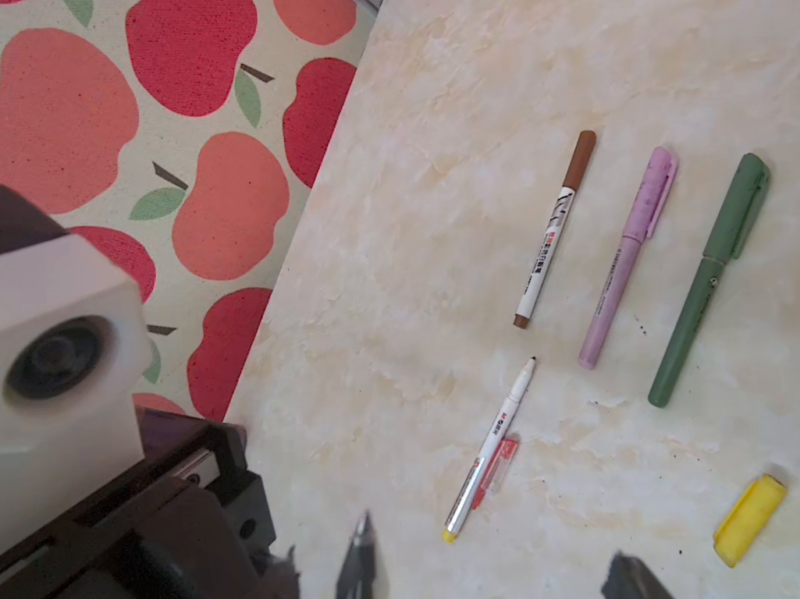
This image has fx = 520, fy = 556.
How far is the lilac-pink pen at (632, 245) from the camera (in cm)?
30.4
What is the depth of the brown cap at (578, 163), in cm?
35.8
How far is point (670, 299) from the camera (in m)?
0.306
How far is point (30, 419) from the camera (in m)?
0.105
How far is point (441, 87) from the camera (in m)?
0.558
